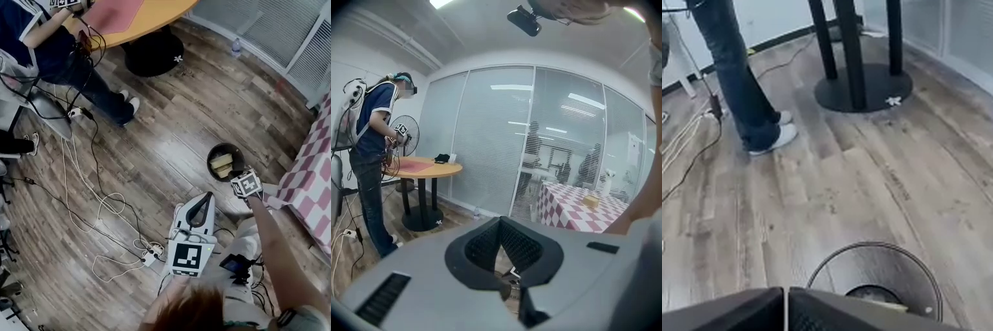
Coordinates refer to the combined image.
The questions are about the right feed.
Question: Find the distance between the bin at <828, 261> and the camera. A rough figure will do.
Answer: 0.64 m

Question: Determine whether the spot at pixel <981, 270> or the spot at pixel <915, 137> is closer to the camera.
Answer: the spot at pixel <981, 270>

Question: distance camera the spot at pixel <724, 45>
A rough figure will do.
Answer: 0.68 m

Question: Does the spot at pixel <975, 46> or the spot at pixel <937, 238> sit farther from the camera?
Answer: the spot at pixel <975, 46>

